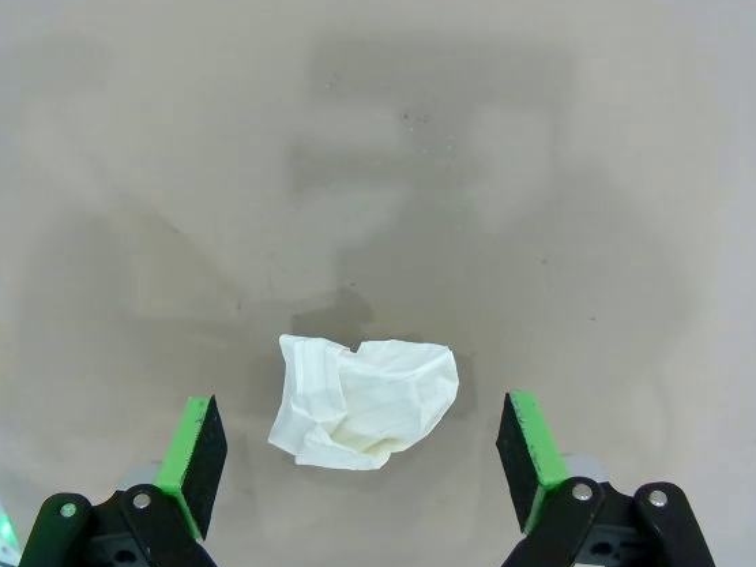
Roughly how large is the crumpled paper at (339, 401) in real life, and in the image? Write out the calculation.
Physical span ≈ 4.8 cm
Opposite edges: (282, 396), (446, 412)
Span in the image = √((446 − 282)² + (412 − 396)²) = 165 px
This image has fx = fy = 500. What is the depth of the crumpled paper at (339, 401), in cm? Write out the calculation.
Depth = focal length × physical span / span in the image = 500 × 4.8 / 165 = 14.5 cm
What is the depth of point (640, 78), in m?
0.132
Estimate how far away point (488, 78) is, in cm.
13.7
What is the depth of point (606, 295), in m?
0.149
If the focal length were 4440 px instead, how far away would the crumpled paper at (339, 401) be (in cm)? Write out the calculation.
Depth = focal length × physical span / span in the image = 4440 × 4.8 / 165 = 129.2 cm
